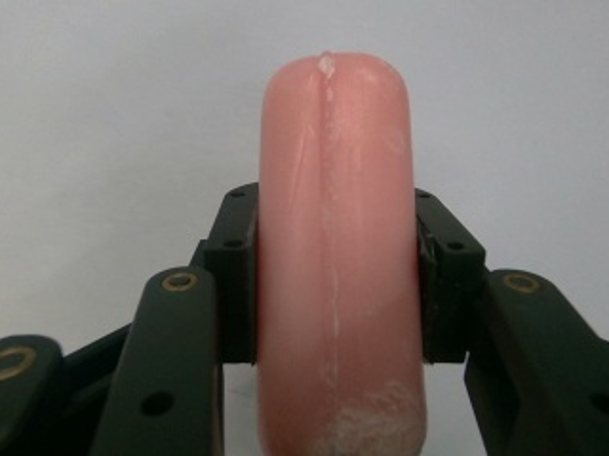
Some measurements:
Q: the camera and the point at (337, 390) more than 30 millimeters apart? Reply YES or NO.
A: YES
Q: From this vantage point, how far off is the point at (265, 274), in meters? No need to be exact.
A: 0.08 meters
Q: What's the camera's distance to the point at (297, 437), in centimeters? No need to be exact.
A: 7 centimeters
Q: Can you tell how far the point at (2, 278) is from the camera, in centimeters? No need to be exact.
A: 14 centimeters
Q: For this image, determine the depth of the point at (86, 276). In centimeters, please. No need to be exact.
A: 14 centimeters
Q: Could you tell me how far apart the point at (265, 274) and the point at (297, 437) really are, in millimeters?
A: 30 millimeters
